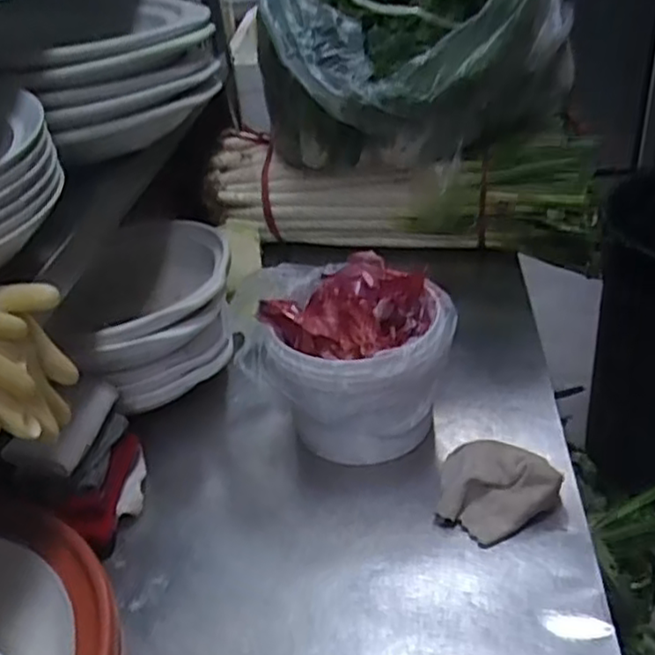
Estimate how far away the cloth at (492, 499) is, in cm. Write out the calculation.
Endpoints: (440, 486), (561, 486)
Actual span: about 12.9 cm
Span in pixels = 561 - 440 = 121 px
Focal length: about 700 px
Distance = focal length * actual span / span in pixels = 700 * 12.9 / 121 = 74.6 cm
